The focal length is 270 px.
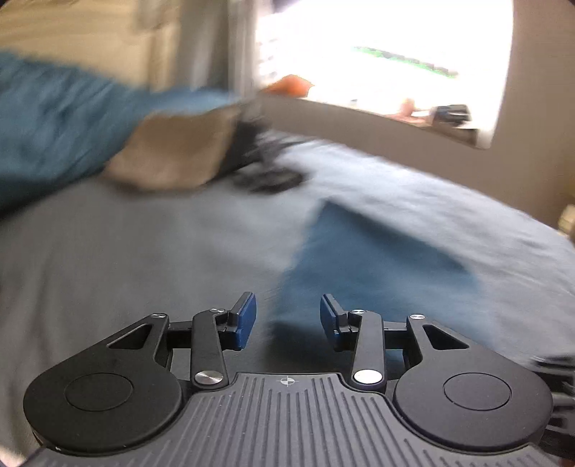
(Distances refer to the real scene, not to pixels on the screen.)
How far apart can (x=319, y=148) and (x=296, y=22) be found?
1.80 m

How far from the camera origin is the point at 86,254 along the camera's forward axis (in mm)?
260

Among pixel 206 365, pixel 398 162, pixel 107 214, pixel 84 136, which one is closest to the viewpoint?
pixel 206 365

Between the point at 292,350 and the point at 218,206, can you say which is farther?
the point at 218,206

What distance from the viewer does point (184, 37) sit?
44.77 inches

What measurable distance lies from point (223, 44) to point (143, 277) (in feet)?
4.91

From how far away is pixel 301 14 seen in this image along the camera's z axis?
1.67 m

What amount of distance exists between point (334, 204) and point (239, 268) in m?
0.13

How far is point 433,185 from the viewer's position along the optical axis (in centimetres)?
69.6

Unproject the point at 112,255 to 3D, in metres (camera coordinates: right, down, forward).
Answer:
(-0.209, 0.023, 0.269)

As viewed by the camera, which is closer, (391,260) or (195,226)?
(391,260)

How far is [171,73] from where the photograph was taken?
1.18m

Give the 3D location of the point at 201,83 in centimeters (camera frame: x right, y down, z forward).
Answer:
(-51.8, -91.3, 135.8)

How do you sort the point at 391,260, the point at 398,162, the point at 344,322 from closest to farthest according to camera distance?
the point at 344,322
the point at 391,260
the point at 398,162

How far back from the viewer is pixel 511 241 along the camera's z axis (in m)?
0.46

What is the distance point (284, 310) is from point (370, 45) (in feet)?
7.61

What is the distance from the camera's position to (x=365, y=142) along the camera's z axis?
1.47 m

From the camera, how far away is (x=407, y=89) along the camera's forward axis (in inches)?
69.50

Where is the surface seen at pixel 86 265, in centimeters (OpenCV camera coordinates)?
(-23.5, 3.3, 24.7)

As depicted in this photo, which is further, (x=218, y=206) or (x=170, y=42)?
(x=170, y=42)

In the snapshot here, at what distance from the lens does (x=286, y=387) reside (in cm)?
6.1

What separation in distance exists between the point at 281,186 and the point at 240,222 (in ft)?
0.51

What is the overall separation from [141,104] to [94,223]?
43.5 cm
